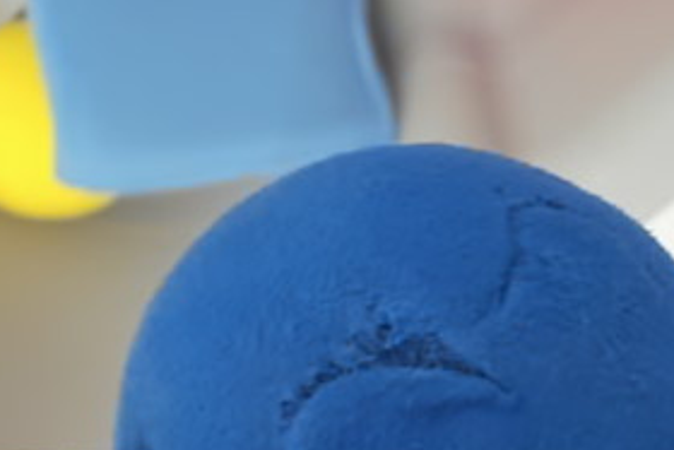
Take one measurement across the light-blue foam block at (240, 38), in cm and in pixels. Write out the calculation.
Physical size ~ 9.3 cm
Edges: (43, 70), (364, 19)
Size in pixels = sqrt((364 - 43)**2 + (70 - 19)**2) = 325 px
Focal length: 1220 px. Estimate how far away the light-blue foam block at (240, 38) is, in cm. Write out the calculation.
Distance from the camera = focal length * physical size / size in pixels = 1220 * 9.3 / 325 = 34.9 cm
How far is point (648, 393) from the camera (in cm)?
10.1
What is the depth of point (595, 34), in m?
0.367
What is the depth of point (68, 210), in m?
0.370
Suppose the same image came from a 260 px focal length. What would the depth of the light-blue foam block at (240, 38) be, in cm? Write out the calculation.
Distance from the camera = focal length * physical size / size in pixels = 260 * 9.3 / 325 = 7.4 cm
